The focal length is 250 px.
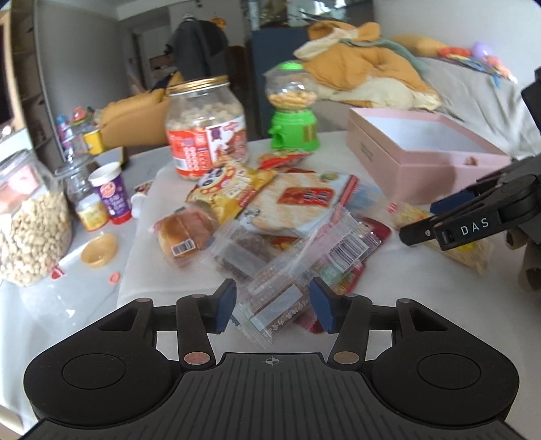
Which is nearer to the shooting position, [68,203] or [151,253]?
[151,253]

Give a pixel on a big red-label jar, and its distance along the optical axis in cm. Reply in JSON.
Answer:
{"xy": [206, 125], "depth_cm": 30.5}

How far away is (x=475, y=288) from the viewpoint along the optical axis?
0.157 m

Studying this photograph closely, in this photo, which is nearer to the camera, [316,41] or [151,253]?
[151,253]

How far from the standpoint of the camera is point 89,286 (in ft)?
1.171

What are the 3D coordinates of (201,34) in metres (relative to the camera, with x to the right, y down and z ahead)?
(-0.405, -1.091, 1.123)

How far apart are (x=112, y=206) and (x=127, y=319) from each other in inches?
19.86

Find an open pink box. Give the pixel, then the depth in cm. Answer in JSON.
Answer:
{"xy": [416, 152], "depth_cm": 22.5}

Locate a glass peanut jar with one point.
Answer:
(30, 234)

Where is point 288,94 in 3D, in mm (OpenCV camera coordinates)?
(27, -199, 356)

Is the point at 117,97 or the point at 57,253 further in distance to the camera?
the point at 117,97

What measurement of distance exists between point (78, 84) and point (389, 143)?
12.364 ft

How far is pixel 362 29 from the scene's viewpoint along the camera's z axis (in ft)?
3.453

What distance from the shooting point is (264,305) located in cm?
16.4

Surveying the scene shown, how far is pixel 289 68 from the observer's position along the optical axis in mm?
346

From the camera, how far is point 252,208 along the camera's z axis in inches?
9.35

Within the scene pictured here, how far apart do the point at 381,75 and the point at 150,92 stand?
135.8cm

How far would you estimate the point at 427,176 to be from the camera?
0.797ft

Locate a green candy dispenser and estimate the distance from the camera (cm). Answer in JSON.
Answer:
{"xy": [292, 108], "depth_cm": 37.1}

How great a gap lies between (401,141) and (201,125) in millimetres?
353

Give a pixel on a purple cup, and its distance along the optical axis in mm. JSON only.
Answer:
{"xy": [113, 193], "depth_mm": 464}

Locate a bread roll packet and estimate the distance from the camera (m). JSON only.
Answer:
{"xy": [186, 230], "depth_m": 0.222}

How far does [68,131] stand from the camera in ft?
6.879
